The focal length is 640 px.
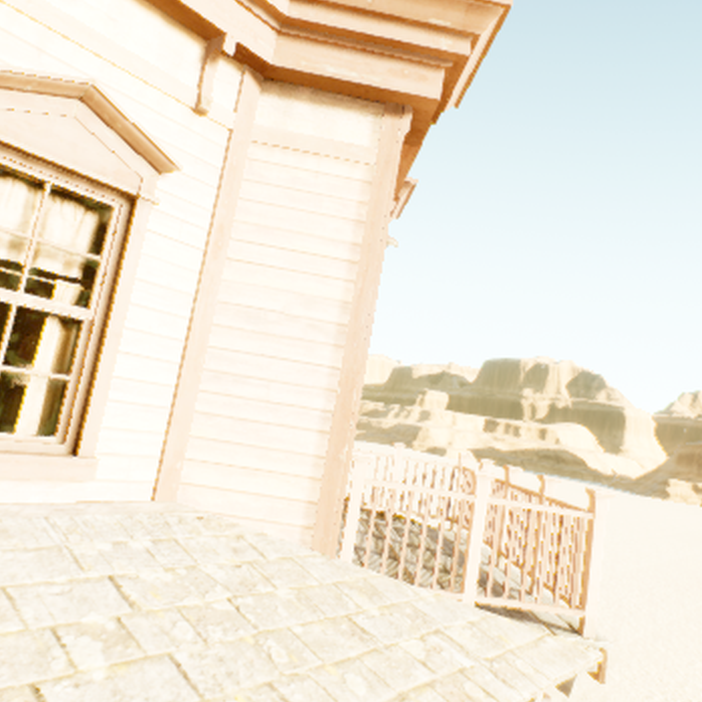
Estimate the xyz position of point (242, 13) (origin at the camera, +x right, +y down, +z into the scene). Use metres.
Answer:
(-0.77, -2.44, 4.47)

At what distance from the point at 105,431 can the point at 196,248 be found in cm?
138

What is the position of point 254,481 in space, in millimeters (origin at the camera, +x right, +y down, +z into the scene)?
(-673, 902, 4666)

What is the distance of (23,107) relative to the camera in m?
3.63

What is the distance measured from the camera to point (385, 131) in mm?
4932

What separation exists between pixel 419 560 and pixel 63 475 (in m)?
2.49

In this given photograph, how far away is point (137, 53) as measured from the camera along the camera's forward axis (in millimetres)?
4143

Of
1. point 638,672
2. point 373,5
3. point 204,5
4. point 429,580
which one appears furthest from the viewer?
point 638,672

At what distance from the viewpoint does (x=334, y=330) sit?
15.7ft

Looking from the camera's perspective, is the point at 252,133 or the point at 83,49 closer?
the point at 83,49

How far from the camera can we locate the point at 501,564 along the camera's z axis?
270 inches

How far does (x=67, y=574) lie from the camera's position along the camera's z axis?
10.9 ft

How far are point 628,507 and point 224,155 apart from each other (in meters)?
71.4

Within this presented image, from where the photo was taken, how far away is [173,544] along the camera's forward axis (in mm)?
4015

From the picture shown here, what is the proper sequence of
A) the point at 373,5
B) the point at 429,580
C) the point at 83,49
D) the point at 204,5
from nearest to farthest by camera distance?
the point at 83,49 → the point at 204,5 → the point at 373,5 → the point at 429,580

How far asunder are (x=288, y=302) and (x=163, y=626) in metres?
2.34

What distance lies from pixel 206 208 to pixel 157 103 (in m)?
0.77

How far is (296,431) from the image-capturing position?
4.72 meters

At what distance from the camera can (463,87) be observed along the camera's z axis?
18.9 feet

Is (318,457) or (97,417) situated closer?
(97,417)

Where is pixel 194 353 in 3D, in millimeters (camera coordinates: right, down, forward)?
(-1101, -6, 4613)

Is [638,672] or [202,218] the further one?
[638,672]

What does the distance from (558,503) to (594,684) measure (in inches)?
424
